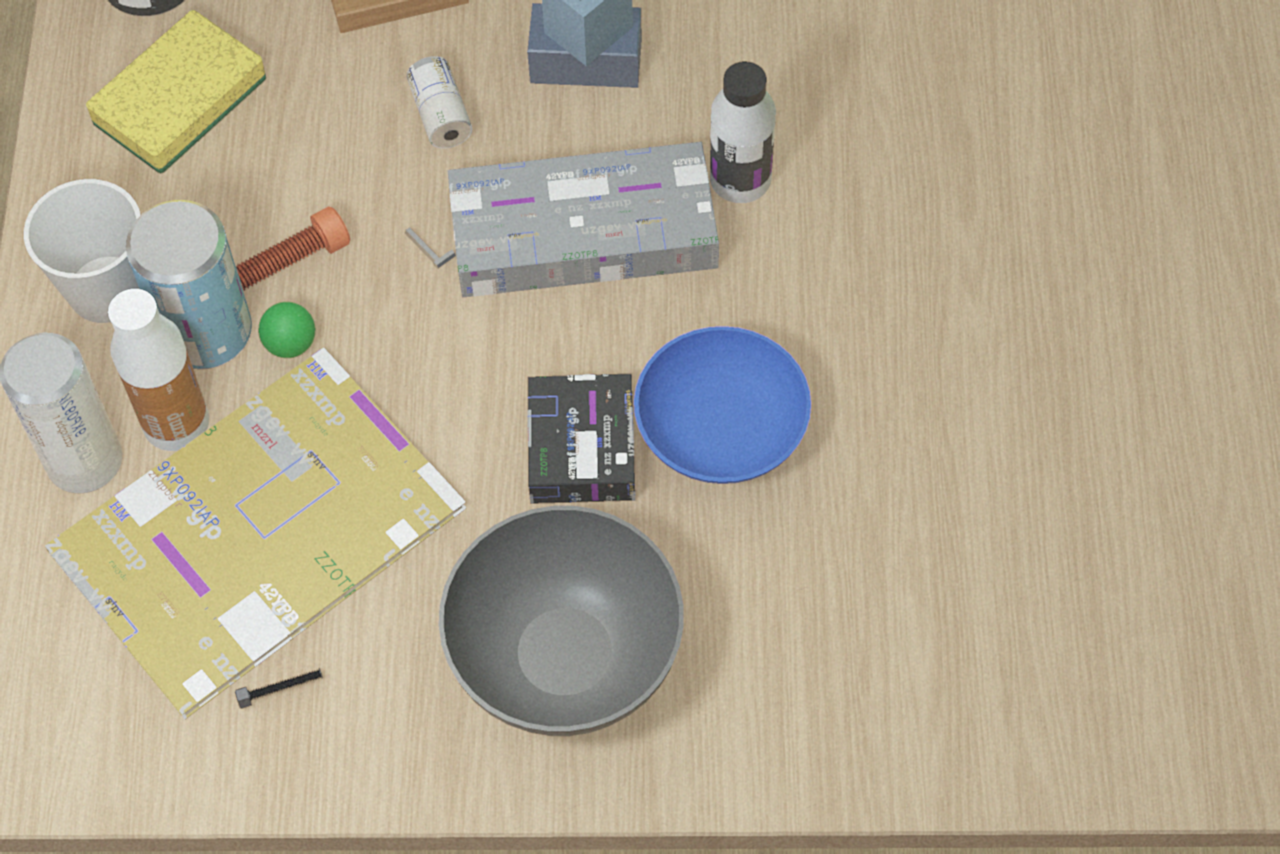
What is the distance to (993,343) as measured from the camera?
166.7 centimetres

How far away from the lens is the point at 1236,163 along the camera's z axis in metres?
1.736

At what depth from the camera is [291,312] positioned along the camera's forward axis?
1.640m

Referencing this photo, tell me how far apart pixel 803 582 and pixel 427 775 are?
279 millimetres

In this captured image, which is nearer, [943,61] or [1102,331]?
[1102,331]

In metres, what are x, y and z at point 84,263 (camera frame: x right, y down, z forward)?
(-0.398, -0.117, 1.701)

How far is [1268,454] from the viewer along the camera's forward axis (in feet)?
5.324

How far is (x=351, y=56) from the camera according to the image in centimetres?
179.1

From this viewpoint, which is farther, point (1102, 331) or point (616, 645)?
point (1102, 331)

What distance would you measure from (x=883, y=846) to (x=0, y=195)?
1.565m

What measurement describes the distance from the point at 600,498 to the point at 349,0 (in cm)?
45.4

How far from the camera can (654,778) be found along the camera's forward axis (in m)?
1.518

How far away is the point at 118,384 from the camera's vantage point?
1660 mm

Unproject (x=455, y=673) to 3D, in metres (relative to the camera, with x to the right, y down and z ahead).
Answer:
(-0.116, 0.154, 1.487)

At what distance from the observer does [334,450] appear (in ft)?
5.321

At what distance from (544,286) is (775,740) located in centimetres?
37.5

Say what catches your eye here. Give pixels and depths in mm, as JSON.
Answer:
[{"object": "can", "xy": [191, 279], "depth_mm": 1561}]

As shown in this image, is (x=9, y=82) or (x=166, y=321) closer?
(x=166, y=321)
